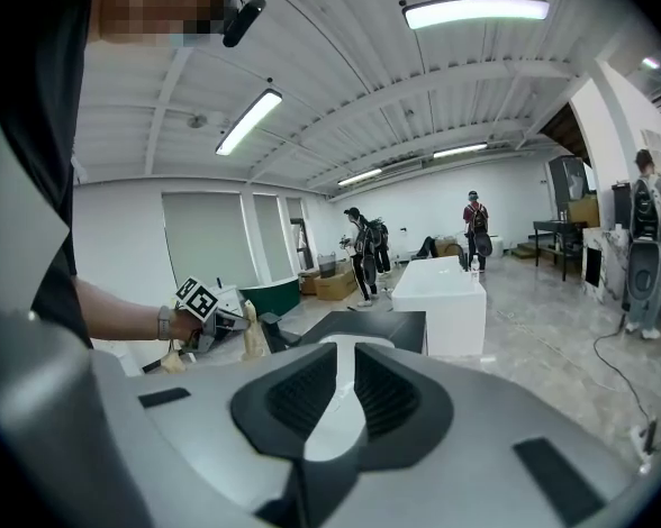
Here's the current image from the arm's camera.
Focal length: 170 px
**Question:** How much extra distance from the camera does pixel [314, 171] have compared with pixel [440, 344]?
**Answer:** 2.77 m.

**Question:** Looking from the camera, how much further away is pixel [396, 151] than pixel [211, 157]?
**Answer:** 0.76 m.

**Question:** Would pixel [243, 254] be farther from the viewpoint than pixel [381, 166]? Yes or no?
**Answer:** No.

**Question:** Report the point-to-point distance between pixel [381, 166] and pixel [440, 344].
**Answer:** 4.26 m.

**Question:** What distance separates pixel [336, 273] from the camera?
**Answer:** 3.40 m.

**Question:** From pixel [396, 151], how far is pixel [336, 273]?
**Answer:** 2.93 m.

